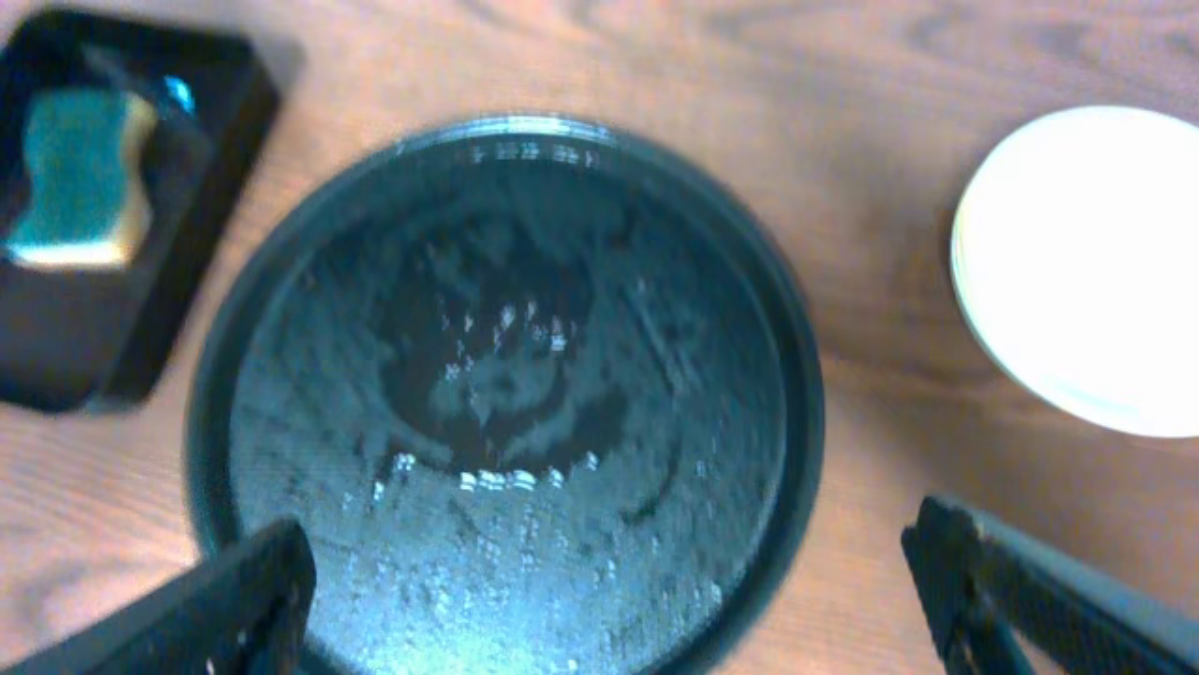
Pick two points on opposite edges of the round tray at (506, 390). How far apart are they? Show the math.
Physical span ≈ 36.7 cm
Opposite edges: (192, 394), (821, 394)
Span in pixels = 821 - 192 = 629 px
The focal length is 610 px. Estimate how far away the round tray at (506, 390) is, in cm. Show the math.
Distance = focal length * physical span / span in pixels = 610 * 36.7 / 629 = 35.6 cm
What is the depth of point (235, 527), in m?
0.34
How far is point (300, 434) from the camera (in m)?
0.36
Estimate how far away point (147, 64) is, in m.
0.44
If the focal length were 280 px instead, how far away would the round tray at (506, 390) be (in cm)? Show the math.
Distance = focal length * physical span / span in pixels = 280 * 36.7 / 629 = 16.3 cm
